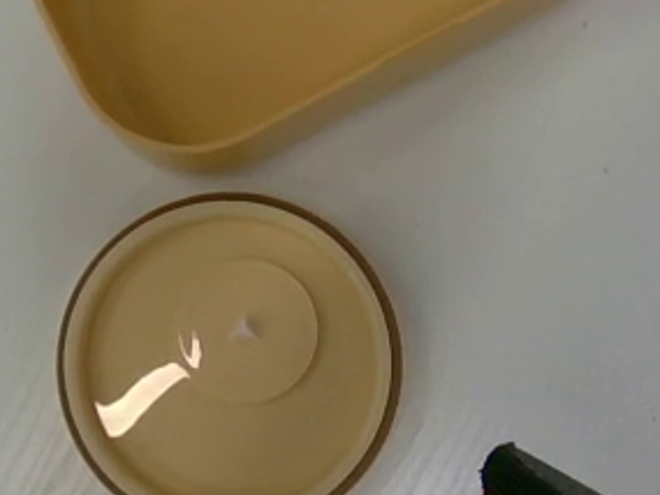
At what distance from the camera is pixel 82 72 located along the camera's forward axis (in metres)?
0.28

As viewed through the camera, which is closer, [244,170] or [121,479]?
[121,479]

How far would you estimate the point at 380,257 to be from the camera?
307 millimetres

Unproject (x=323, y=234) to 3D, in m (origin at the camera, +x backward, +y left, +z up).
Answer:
(-0.293, 0.003, 0.004)

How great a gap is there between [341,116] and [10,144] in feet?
0.37

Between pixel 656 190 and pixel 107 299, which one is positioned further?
pixel 656 190

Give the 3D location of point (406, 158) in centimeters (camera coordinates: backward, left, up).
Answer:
(-31.3, -2.5, 2.9)

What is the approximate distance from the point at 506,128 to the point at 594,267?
5.4 centimetres

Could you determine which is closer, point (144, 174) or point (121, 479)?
point (121, 479)

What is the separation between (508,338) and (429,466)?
1.93 inches

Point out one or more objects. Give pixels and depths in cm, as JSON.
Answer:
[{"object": "round tan lid", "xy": [230, 361], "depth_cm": 28.8}]

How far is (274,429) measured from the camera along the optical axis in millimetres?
287

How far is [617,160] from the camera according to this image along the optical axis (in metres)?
0.32

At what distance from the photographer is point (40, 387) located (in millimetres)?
294

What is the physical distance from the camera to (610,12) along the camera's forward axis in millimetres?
324

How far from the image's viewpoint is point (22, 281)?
30.0 cm

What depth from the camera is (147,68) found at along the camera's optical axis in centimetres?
31.1

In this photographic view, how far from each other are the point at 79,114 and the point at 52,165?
0.79 inches
